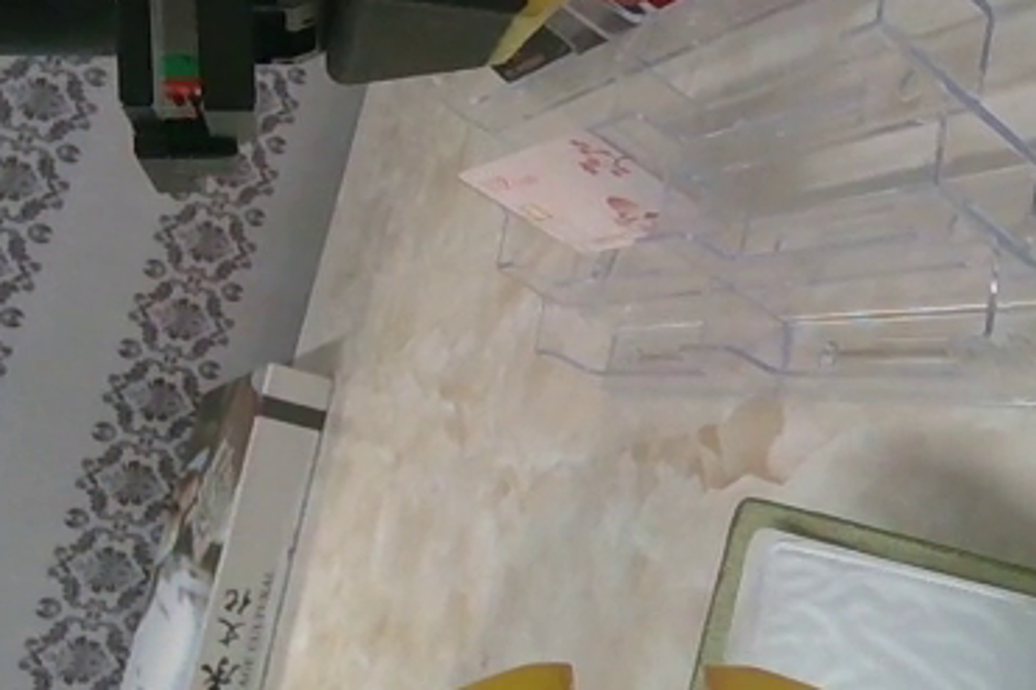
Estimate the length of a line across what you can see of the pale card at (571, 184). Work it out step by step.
Physical size ≈ 5.0 cm
Opposite edges: (517, 151), (652, 234)
Size in pixels = sqrt((652 - 517)^2 + (234 - 151)^2) = 158 px
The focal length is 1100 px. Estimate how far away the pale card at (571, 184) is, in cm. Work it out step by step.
Depth = focal length * physical size / size in pixels = 1100 * 5.0 / 158 = 34.8 cm
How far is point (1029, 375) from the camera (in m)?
0.246
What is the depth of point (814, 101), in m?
0.344
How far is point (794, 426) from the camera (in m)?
0.307
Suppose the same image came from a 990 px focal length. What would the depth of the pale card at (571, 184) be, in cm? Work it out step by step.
Depth = focal length * physical size / size in pixels = 990 * 5.0 / 158 = 31.3 cm
